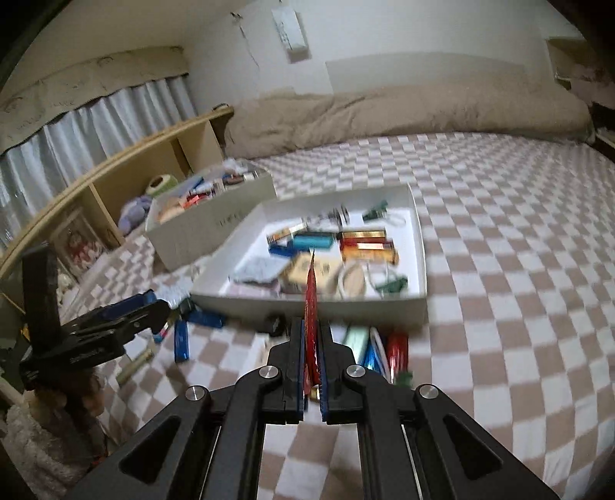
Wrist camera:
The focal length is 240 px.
pixel 243,319 distance from viewpoint = 12.2 in
pixel 351,80 distance from viewpoint = 36.9 in
pixel 430,275 distance from viewpoint = 10.7 in
pixel 110,248 distance from viewpoint = 24.4 in
pixel 439,342 distance from viewpoint = 8.0 in
pixel 263,290 distance from viewpoint = 13.0 in
pixel 280,358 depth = 3.5 in
direct distance pixel 351,80–pixel 439,342 = 49.7 in
